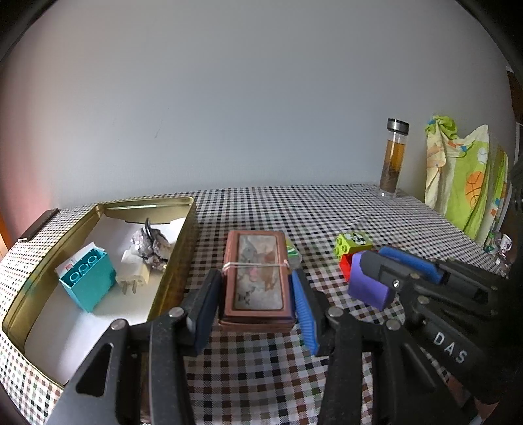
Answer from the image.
Let's figure out how wide the brown card box seen at <257, 300> is. Round it. Tell me briefly. Somewhere near 0.04 meters.
Any idea how far the white plug seen at <133, 272> is from the gold tin tray seen at <153, 207>? Round it. Tell me briefly. 0.14 meters or so.
The gold tin tray seen at <153, 207> or the brown card box seen at <257, 300>: which one is farther away from the camera? Tell me briefly. The gold tin tray is the farther one.
